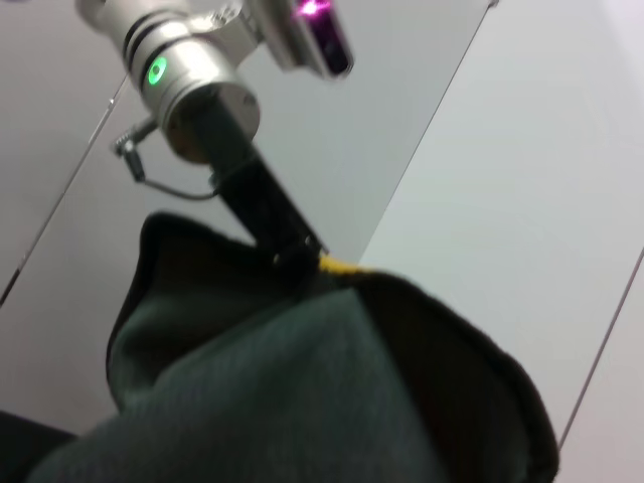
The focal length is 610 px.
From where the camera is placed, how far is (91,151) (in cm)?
67.4

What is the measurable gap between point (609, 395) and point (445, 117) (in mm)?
482

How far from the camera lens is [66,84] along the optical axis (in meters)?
0.65

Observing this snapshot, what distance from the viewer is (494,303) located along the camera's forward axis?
0.69m

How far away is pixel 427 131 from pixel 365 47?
0.16 meters

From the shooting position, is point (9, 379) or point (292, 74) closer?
point (9, 379)

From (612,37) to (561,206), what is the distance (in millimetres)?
225

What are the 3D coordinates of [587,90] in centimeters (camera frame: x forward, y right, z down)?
(72.5, 30.4, -18.1)

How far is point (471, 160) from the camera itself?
2.686 feet

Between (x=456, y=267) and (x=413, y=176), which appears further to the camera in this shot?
(x=413, y=176)

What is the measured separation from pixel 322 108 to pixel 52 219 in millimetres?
367

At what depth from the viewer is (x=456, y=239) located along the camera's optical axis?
30.50 inches

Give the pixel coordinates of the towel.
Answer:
(283, 393)

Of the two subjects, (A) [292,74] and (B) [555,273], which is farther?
(A) [292,74]

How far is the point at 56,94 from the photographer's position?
0.65m

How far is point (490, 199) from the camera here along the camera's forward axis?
0.76m

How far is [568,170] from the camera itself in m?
0.69

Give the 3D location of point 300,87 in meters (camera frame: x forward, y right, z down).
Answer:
(0.802, -0.037, -0.205)
